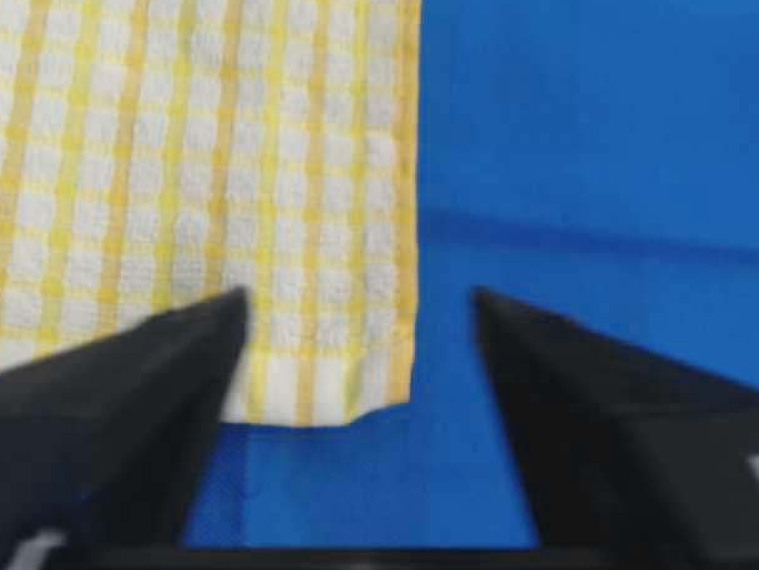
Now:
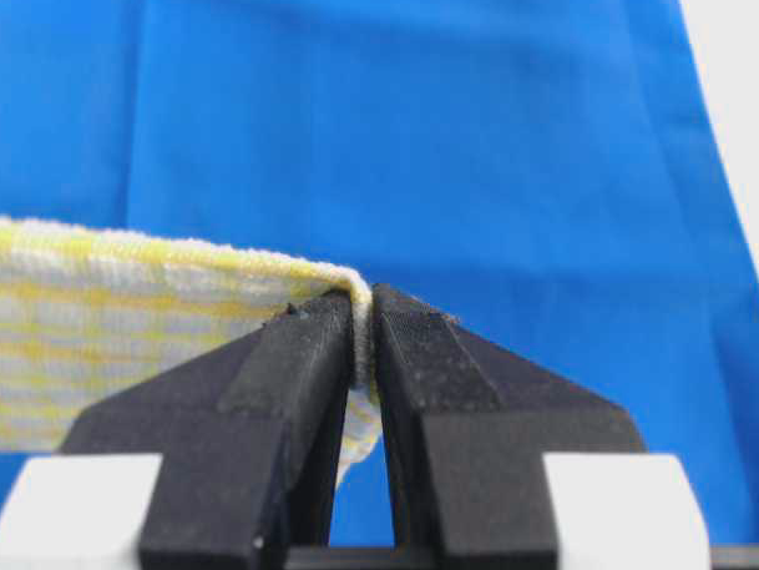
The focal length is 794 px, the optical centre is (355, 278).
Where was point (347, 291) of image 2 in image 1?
on the gripper
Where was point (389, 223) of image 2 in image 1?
out of view
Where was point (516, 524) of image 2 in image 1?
on the gripper
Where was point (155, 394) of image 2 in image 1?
on the gripper
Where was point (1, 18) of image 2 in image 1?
out of view
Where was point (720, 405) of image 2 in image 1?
out of view
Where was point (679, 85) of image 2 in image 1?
out of view
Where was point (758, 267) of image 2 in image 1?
out of view
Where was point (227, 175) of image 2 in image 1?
out of view
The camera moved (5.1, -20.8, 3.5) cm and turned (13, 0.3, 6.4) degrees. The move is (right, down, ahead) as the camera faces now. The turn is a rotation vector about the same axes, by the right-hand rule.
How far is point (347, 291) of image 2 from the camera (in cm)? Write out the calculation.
In image 1: it moves with the camera, so can't triangulate
Estimated depth ≈ 15.2 cm
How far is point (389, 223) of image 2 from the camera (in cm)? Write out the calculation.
In image 1: out of view, so can't triangulate
Estimated depth ≈ 35.1 cm
